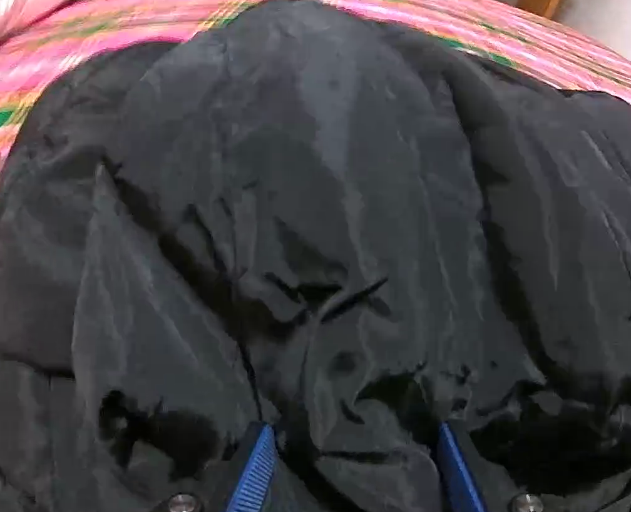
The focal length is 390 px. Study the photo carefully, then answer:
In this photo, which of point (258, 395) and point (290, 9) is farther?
point (290, 9)

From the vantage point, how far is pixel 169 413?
0.094m

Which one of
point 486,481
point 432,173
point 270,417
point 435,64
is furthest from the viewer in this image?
point 435,64

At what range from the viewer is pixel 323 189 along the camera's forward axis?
4.30 inches

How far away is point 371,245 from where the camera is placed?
106 millimetres

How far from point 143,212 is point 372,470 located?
3.95 inches

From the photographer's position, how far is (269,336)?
10.2 centimetres

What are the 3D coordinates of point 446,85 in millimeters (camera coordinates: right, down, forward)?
(49, -71, 138)

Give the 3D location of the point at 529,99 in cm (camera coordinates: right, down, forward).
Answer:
(9.2, -7.5, 14.5)

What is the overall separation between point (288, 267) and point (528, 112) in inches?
4.51

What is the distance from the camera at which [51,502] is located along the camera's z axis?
0.082m

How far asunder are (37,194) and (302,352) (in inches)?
5.42

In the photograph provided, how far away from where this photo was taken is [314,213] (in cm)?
10.8

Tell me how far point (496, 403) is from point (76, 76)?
0.784ft

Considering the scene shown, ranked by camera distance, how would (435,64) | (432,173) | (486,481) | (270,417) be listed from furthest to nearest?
(435,64)
(432,173)
(270,417)
(486,481)

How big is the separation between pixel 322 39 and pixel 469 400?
14.6 cm

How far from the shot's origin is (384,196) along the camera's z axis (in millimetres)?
112

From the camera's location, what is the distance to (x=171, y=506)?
61mm

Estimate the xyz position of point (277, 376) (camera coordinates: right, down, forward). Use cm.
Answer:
(-1.1, 3.2, 10.0)

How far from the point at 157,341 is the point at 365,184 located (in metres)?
0.074

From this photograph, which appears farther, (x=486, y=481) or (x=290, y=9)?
(x=290, y=9)

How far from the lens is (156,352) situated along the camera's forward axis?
9.9 centimetres

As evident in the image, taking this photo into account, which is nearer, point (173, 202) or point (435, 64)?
point (173, 202)
